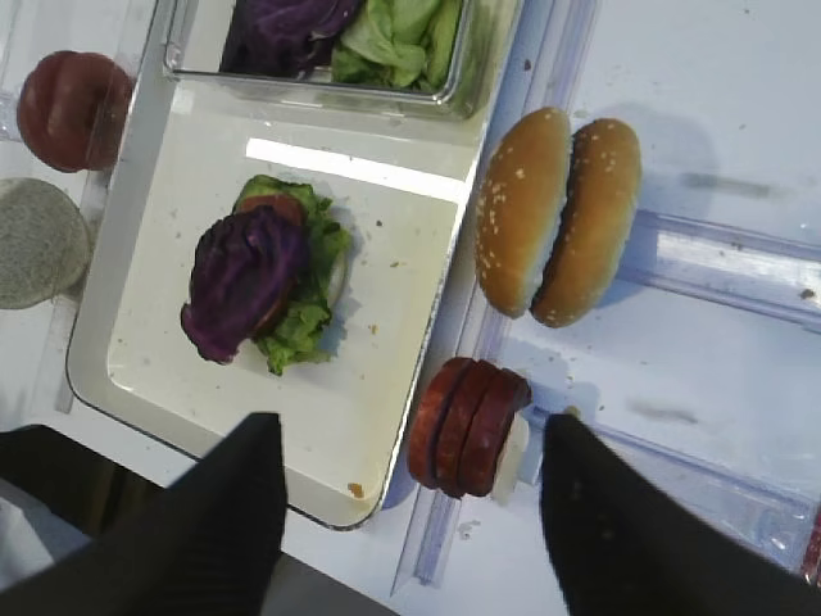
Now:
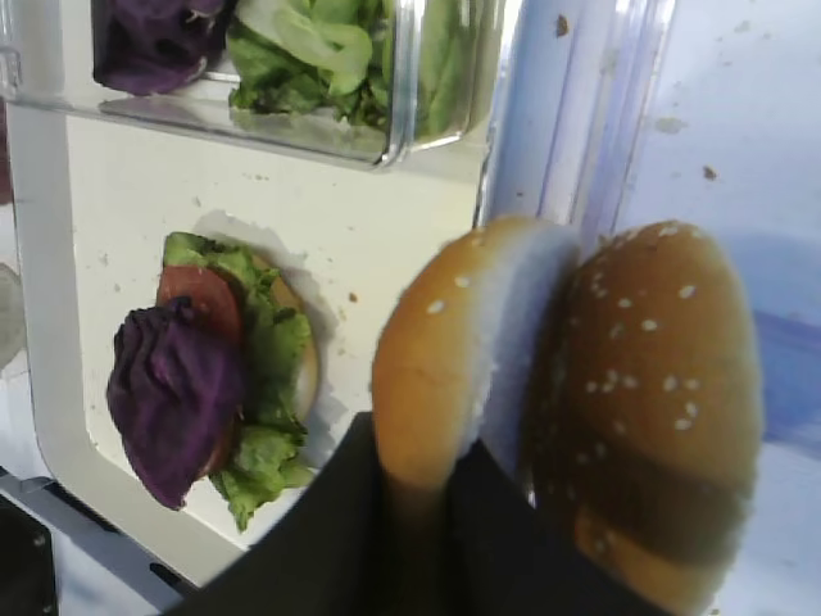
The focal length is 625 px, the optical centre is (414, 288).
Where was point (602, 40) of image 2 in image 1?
[548, 72]
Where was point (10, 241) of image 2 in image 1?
[93, 197]
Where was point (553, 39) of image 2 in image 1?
[522, 71]
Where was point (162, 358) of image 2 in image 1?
[255, 231]
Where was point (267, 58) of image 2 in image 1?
[357, 63]
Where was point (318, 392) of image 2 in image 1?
[341, 293]
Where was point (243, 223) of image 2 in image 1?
[303, 179]
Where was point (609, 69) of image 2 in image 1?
[552, 86]
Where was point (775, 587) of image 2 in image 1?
[637, 378]
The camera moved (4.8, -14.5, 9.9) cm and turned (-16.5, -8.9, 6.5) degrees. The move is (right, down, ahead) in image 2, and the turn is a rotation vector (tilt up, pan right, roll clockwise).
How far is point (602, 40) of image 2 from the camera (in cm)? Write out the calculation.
In image 1: (548, 72)
Lens distortion: small
With the camera's turn undone = (548, 72) rotated by (16.5, 8.9, -6.5) degrees = (644, -201)
Parallax in y = -201 − 40 = -241 px
Pixels from centre = -201 − 288 = -489 px
Depth = (focal length × move down − pixels from centre × move ahead) / parallax = (625 × (-14.5) − (-489) × 9.9) / (-241) = (-9062.5 − (-4841.1)) / (-241) = -4221.4 / (-241) = 17.5 cm
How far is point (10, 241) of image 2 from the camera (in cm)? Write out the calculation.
In image 1: (93, 197)
Lens distortion: small
With the camera's turn undone = (93, 197) rotated by (16.5, 8.9, -6.5) degrees = (170, 47)
Parallax in y = 47 − 241 = -194 px
Pixels from centre = 47 − 288 = -241 px
Depth = (focal length × move down − pixels from centre × move ahead) / parallax = (625 × (-14.5) − (-241) × 9.9) / (-194) = (-9062.5 − (-2385.9)) / (-194) = -6676.6 / (-194) = 34.4 cm
